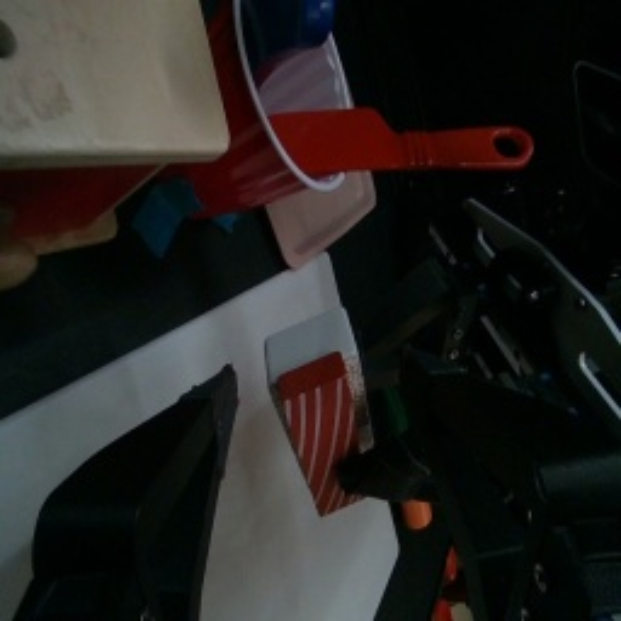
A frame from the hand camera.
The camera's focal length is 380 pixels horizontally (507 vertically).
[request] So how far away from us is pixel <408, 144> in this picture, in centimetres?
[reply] Pixel <408, 144> sits about 20.7 centimetres away.
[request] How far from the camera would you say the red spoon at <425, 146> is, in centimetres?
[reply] Around 20.8 centimetres.
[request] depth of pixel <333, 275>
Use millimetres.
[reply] Looks like 368 millimetres.
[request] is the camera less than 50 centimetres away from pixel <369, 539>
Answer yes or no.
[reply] Yes.
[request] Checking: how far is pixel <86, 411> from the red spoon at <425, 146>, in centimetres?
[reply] I'd say 20.5 centimetres.
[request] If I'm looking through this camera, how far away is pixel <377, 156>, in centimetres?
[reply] Estimated at 20.2 centimetres.
